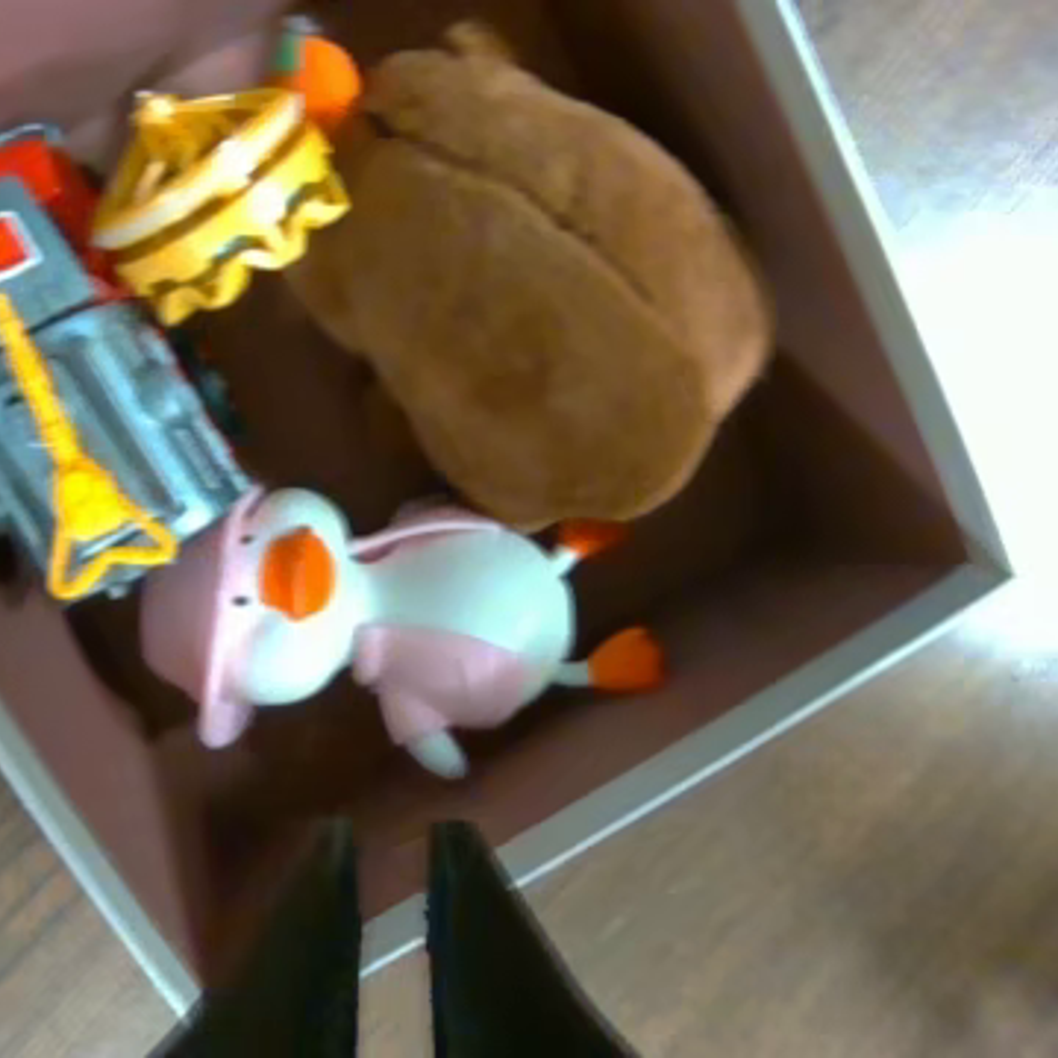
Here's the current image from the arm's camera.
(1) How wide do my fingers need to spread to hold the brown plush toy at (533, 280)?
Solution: about 9.2 centimetres
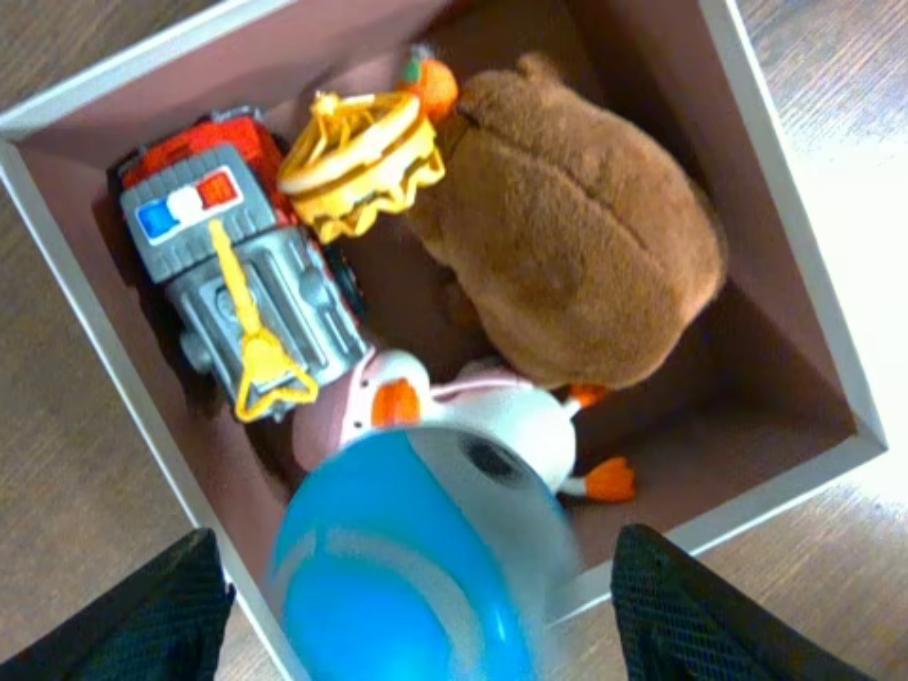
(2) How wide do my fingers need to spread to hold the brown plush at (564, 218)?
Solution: about 9.4 centimetres
